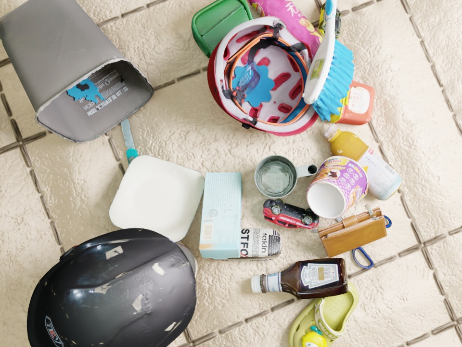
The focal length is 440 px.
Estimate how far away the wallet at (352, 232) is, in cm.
87.9
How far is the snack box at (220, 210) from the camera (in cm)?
88.1
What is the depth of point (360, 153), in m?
0.884
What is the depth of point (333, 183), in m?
0.826
